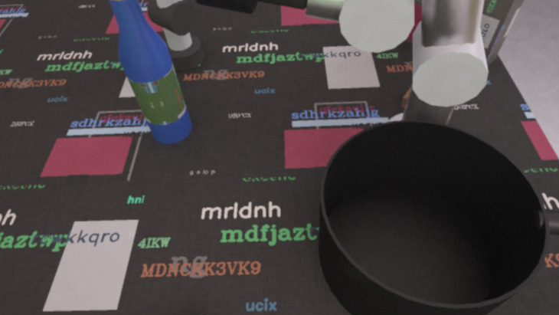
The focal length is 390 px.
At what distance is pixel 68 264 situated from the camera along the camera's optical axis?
1.488 feet

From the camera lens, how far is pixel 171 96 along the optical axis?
1.675ft

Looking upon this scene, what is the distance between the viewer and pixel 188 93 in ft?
2.083

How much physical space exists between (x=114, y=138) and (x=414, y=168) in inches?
16.84

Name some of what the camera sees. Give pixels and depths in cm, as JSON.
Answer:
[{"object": "pot", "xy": [433, 228], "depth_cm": 46.0}, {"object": "bottle", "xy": [147, 63], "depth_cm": 45.8}]

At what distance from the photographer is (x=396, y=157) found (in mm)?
463

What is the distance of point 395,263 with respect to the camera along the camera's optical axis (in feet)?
1.427

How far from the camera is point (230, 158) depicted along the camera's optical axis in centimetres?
54.5

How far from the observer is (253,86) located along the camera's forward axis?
0.639m

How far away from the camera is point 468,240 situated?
0.449m

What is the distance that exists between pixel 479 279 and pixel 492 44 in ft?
1.187

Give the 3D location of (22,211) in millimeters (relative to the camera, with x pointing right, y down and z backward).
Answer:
(-337, 70, -503)

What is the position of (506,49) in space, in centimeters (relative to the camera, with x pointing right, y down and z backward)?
(108.7, -51.7, -186.9)

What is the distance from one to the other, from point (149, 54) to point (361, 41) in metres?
0.244

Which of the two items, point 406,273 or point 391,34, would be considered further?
point 406,273

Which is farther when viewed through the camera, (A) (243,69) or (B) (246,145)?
(A) (243,69)

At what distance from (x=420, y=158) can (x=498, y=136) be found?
0.568ft
